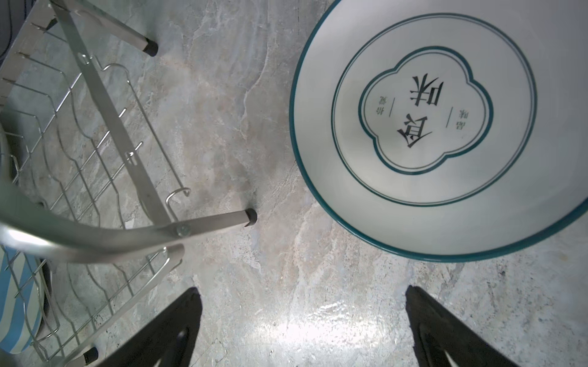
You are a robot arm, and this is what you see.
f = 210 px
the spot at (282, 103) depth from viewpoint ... 19.6cm
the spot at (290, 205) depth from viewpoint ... 19.2cm
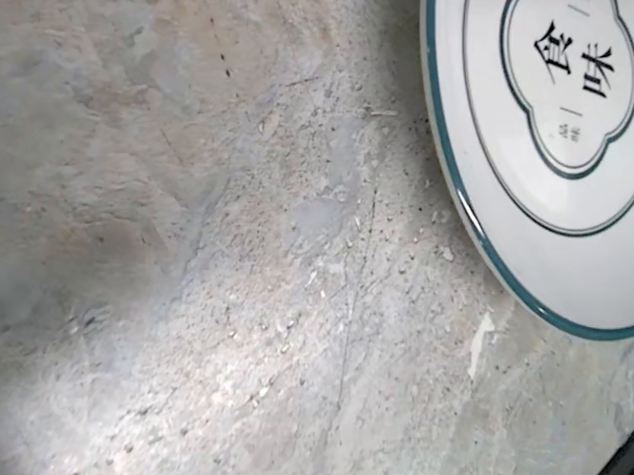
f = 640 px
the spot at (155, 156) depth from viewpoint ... 17.0cm
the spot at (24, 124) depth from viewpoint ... 15.3cm
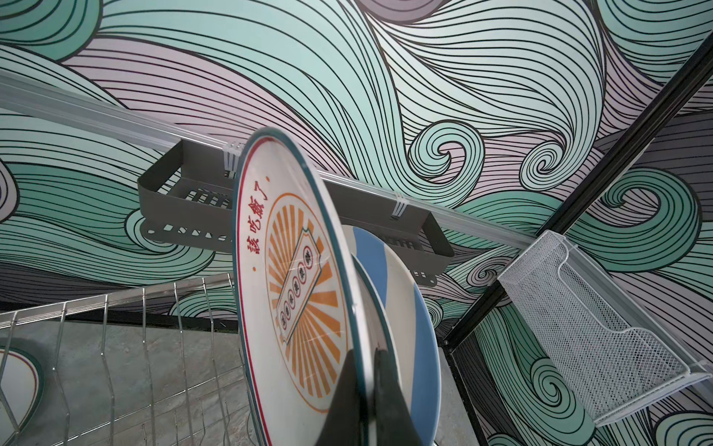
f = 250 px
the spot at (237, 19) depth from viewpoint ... 30.3cm
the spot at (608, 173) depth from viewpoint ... 49.7cm
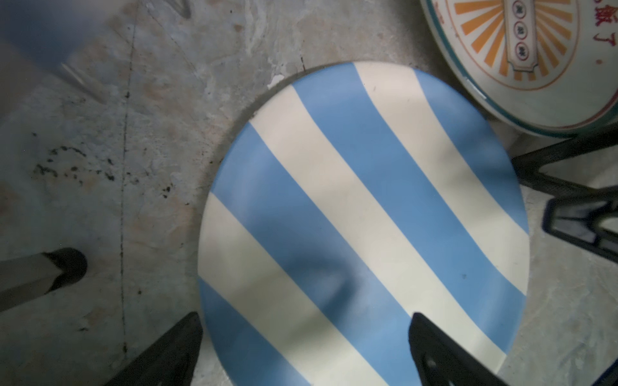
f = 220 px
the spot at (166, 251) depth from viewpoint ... 10.8cm
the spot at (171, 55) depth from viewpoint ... 11.1cm
